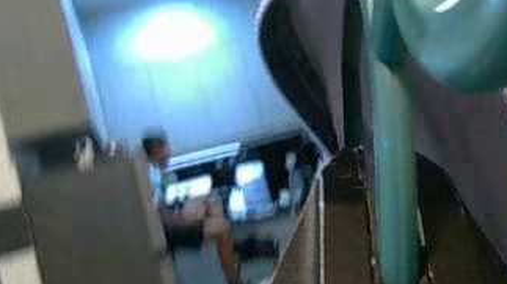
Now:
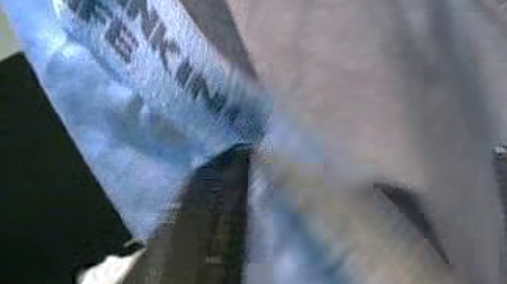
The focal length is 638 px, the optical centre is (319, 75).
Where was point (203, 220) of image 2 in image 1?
on the gripper
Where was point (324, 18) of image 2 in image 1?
out of view
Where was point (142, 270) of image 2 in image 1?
on the gripper
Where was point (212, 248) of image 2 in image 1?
on the gripper
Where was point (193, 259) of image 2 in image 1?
on the gripper
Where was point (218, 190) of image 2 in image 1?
on the gripper
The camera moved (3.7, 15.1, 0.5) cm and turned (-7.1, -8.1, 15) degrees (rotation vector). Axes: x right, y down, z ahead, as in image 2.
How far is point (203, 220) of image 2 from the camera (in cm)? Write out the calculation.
Same point in image 1: it moves with the camera, so can't triangulate
Depth: about 8.9 cm
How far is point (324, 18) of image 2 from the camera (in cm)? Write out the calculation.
Same point in image 1: out of view, so can't triangulate
Depth: about 12.3 cm
